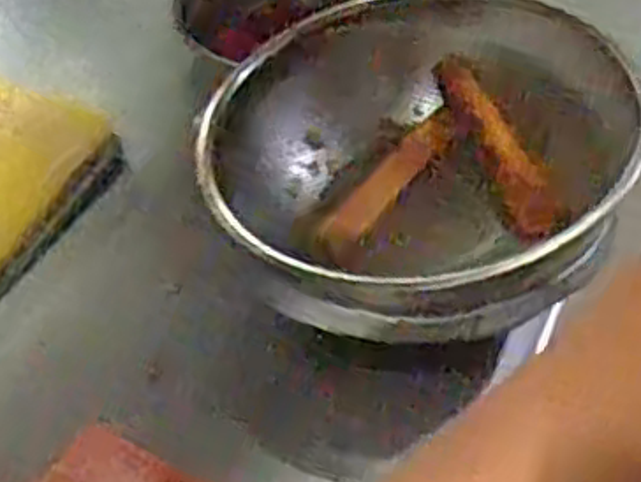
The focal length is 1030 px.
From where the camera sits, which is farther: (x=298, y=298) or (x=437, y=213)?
(x=437, y=213)

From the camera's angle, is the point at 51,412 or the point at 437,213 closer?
the point at 51,412

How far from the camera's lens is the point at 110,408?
60.8 centimetres

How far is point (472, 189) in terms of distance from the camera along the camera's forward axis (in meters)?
0.685

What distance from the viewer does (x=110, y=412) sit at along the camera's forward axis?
1.992ft

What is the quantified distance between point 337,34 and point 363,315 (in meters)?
0.242

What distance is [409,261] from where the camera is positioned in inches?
27.25

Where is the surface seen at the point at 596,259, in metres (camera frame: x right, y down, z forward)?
(0.154, 0.010, 0.567)

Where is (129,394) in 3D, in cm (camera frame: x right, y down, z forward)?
(-11.0, 8.9, 60.9)

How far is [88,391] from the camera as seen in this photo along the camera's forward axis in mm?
607

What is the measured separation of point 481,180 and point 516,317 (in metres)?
0.148

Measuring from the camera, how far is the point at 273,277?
0.593 metres

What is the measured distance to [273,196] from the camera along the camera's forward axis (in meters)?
0.707

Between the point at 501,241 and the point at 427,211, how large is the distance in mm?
53

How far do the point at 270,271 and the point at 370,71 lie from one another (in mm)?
199

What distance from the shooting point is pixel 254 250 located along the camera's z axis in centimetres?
58.6

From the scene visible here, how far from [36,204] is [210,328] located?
0.180m

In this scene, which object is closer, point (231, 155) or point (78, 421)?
point (78, 421)

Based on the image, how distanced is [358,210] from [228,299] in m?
0.137

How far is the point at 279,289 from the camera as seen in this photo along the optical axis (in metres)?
0.593

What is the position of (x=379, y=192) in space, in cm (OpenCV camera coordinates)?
(4.0, -3.3, 69.7)
